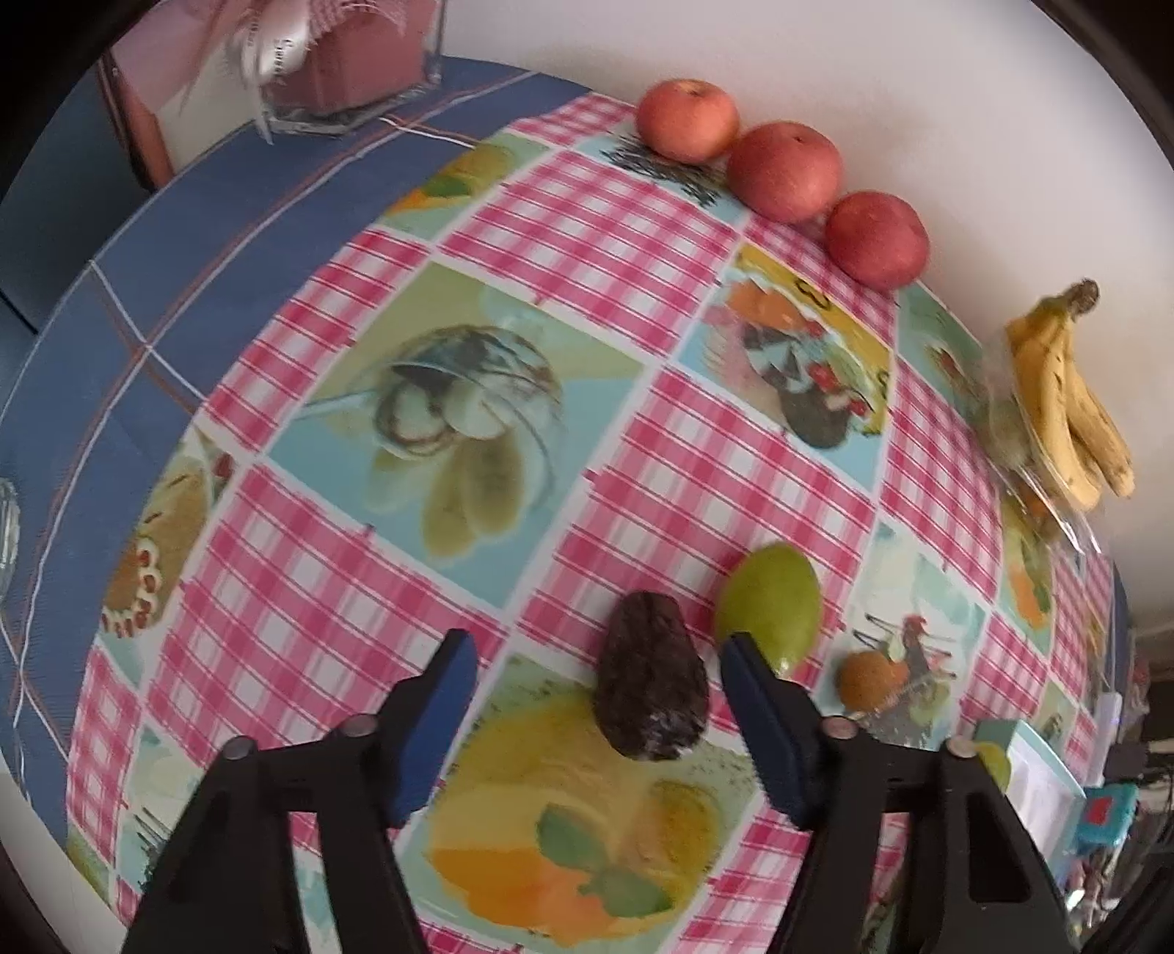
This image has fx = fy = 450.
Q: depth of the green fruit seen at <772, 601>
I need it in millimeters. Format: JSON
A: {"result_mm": 136}
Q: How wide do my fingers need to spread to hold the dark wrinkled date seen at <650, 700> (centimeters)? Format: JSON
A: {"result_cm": 3}
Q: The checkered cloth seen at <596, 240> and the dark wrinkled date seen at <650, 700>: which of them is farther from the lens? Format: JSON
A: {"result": "checkered cloth"}
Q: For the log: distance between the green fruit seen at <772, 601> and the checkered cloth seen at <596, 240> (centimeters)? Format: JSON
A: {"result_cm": 18}
